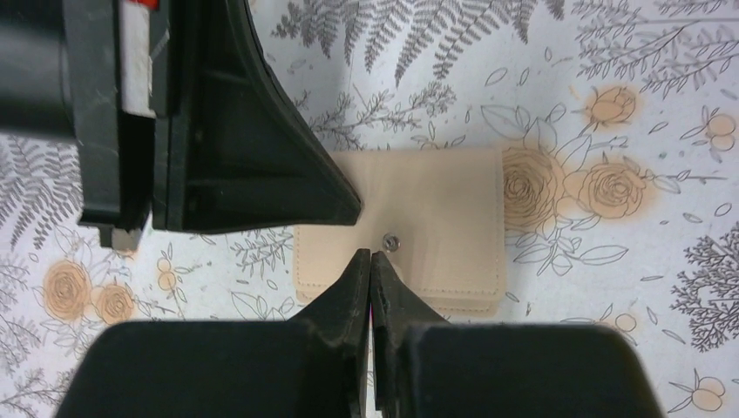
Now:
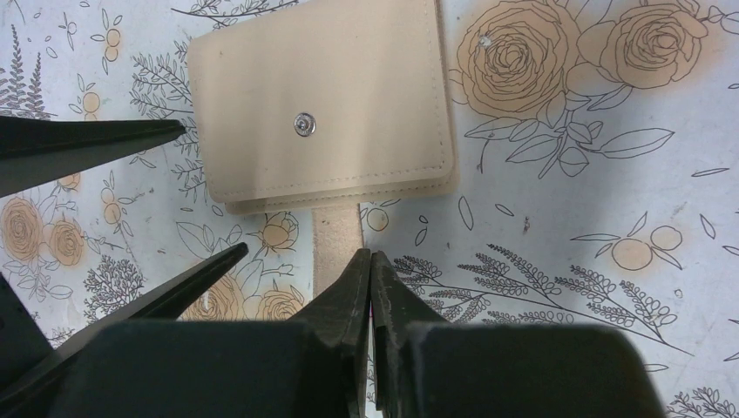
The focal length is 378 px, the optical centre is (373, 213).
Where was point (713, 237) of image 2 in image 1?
[656, 323]
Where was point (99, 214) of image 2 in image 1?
[154, 281]
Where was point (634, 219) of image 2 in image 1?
[604, 308]
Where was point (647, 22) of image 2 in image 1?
[608, 174]
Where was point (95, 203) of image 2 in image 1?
[150, 270]
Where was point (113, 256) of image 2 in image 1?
[164, 318]
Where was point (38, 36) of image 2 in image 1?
hidden
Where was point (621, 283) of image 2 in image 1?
hidden
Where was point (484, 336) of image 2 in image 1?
on the gripper
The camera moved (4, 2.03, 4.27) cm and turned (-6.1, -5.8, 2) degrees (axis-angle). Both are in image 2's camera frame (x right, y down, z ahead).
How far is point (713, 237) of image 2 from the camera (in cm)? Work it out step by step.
In image 1: (656, 323)
Lens distortion: small
Without the rotation = (656, 323) rotated by (6.1, 5.8, -2) degrees = (716, 277)
Disparity in y = 277 - 237 = 40 px
Pixels from centre = 277 - 213 = 64 px
Depth = (focal length * move down - pixels from centre * move ahead) / disparity = (378 * 2.03 - 64 * 4.27) / 40 = (767.34 - 273.28) / 40 = 494.06 / 40 = 12.4 cm
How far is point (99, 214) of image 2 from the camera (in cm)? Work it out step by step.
In image 1: (154, 281)
Lens distortion: small
Without the rotation = (154, 281) rotated by (6.1, 5.8, -2) degrees = (207, 244)
Disparity in x = 207 - 99 = 108 px
Pixels from centre = 207 - 373 = -166 px
Depth = (focal length * move right - pixels from centre * move ahead) / disparity = (378 * 4 - (-166) * 4.27) / 108 = (1512 - (-708.82)) / 108 = 2220.82 / 108 = 20.6 cm
